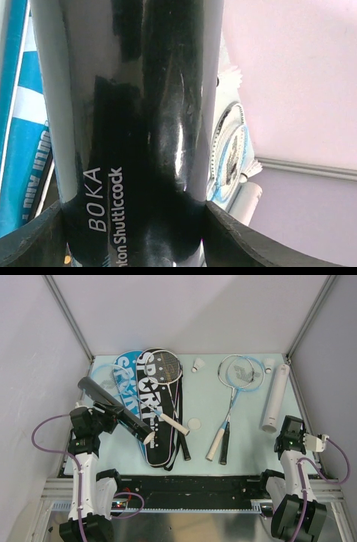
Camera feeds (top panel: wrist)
lateral delta fingertips to the tube at pixel x=138, y=141
Measure in cm. Answer: 0.1 cm right
